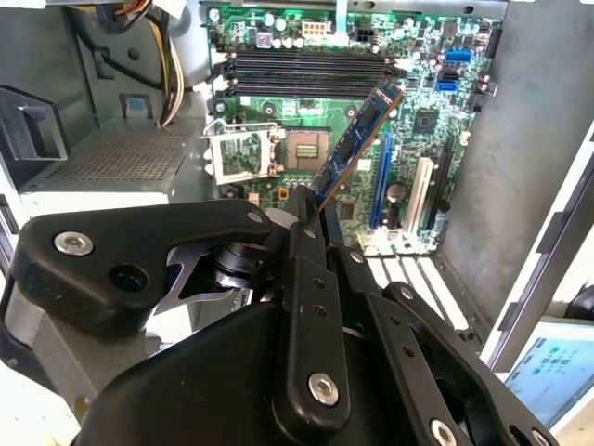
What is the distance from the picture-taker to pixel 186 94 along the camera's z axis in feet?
1.068

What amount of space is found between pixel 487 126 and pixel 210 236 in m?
0.320

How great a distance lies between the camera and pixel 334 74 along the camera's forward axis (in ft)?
1.029

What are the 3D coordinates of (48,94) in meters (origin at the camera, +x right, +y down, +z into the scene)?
(-0.168, -0.087, 0.246)

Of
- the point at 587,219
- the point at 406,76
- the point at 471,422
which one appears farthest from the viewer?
the point at 406,76

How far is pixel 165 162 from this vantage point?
254 mm

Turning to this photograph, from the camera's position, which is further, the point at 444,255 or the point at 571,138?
the point at 444,255

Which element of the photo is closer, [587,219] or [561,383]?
[587,219]

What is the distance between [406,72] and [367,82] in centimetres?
3.3

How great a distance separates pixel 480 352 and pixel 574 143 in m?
0.182

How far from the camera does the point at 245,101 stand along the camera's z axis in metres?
0.325

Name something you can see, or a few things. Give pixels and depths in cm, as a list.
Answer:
- ram [357,139]: 14.1 cm

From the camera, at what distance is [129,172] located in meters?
0.236

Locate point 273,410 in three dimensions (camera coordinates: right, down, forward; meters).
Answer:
(-0.004, 0.032, 0.063)

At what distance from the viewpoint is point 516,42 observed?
0.291 meters

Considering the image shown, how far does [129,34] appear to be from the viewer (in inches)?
11.83

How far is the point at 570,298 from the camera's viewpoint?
501 mm

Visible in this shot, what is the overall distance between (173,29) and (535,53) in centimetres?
28.5
